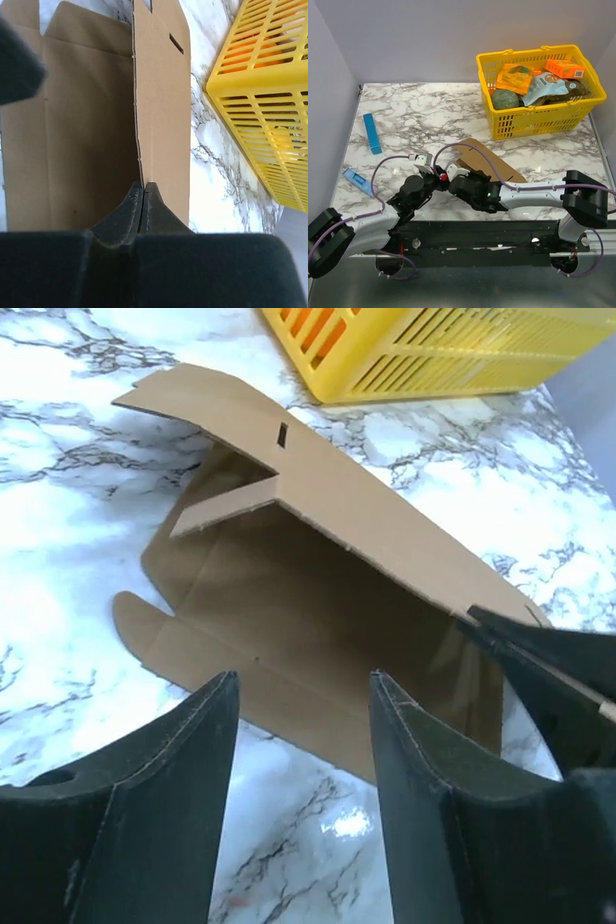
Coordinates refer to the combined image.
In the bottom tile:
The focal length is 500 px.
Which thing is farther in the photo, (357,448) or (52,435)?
(357,448)

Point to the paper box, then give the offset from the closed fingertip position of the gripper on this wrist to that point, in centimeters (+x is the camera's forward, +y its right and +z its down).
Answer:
[295, 602], offset (13.1, -0.5, -2.8)

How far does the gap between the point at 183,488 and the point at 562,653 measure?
0.20 metres

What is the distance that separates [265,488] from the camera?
184 millimetres

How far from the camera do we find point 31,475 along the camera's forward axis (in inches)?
9.06

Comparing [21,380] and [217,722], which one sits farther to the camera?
[21,380]

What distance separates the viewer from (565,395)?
693mm

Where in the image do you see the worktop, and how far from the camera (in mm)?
(1, 565), 208 mm

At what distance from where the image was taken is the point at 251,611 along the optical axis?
26.3cm

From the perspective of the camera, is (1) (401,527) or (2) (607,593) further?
(2) (607,593)

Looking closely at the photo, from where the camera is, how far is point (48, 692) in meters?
0.20

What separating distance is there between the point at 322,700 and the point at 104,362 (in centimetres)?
21.9

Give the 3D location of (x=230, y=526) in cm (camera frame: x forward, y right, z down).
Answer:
(27.6, -4.2, -4.9)

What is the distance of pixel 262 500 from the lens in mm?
176

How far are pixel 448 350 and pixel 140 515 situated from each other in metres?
0.26

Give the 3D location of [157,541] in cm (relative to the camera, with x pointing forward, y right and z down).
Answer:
(24.8, -7.3, -3.7)

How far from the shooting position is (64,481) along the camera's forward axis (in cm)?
23.7

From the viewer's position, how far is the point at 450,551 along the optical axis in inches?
10.80

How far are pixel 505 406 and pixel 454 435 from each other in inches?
5.69
